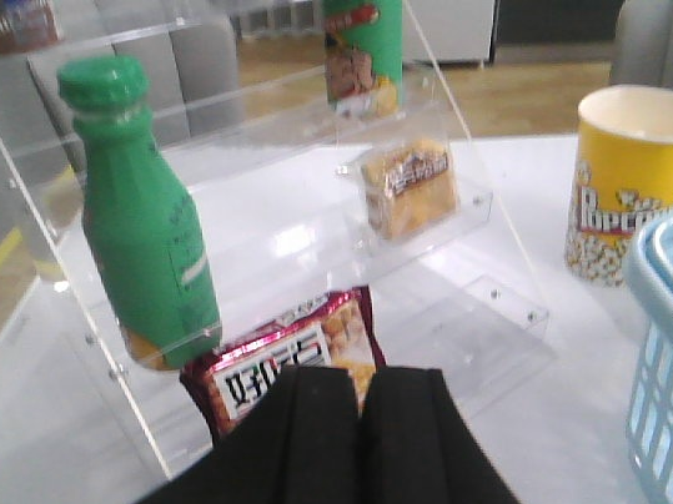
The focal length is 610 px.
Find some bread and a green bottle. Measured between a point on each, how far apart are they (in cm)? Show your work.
Bread: at (411, 185), depth ≈ 49.1 cm
Green bottle: at (139, 226), depth ≈ 34.5 cm
Gap in the image plane ≈ 17.0 cm
Depth gap = 49.1 - 34.5 = 14.6 cm
Straight-line distance = √(gap in the image plane² + depth gap²) = √(17.0² + 14.6²) = 22.4 cm
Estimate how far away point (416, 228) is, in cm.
51.9
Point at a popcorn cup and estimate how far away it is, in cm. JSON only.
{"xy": [637, 175], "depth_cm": 53.8}
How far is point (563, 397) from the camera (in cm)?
52.0
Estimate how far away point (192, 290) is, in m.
0.39
